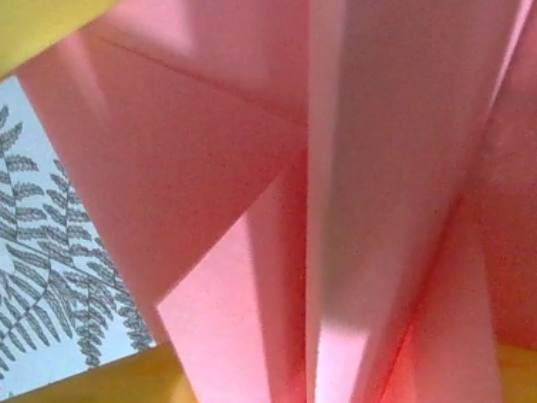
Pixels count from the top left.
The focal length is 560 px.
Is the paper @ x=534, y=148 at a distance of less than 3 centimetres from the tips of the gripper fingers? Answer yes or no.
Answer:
No.
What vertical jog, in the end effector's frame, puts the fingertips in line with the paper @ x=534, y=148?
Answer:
3.7 centimetres up.
